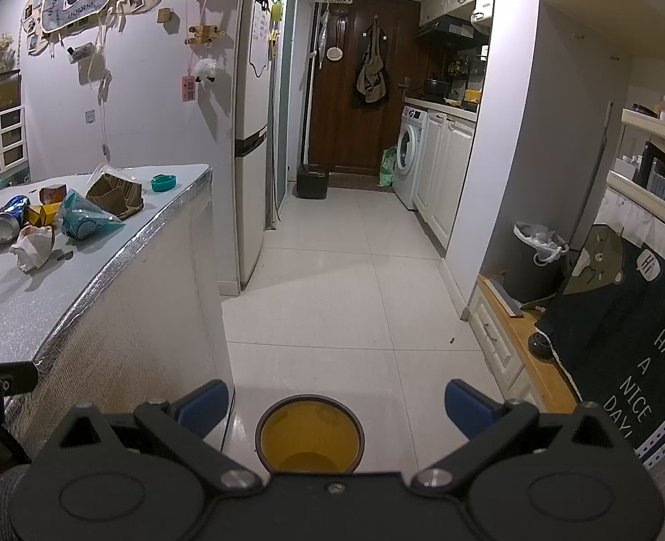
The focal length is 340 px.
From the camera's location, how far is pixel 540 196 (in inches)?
45.78

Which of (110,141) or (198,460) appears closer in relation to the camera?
(198,460)

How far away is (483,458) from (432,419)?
111.3 cm

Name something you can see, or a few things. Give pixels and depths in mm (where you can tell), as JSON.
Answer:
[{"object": "tiled corridor", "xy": [332, 279], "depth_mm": 1710}, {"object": "lined dark bin", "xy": [534, 256], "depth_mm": 1105}, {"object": "washing machine", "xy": [406, 155], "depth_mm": 2586}, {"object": "paper bag", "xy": [33, 250]}, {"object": "fridge", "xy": [251, 135], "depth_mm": 1310}, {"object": "yellow bin", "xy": [310, 437], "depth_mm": 845}]

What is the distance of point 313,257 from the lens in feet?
6.21

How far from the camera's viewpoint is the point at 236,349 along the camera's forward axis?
1246 mm

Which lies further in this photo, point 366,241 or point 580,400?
point 366,241

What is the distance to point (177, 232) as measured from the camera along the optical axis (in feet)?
1.71

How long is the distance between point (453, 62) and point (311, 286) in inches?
103.43

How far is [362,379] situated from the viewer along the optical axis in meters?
1.17

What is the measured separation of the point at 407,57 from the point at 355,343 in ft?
9.19

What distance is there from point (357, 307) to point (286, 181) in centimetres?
160.6

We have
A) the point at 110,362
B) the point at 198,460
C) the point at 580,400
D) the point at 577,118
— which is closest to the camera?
the point at 198,460

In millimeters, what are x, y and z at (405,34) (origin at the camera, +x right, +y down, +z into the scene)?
(670, -2285, 2583)

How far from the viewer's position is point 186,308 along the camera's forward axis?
0.59 meters

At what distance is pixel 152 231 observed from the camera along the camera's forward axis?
0.43 m

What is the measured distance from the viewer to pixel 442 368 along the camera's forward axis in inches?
48.56

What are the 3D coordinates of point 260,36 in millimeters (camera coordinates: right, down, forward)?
(-297, -967, 1115)
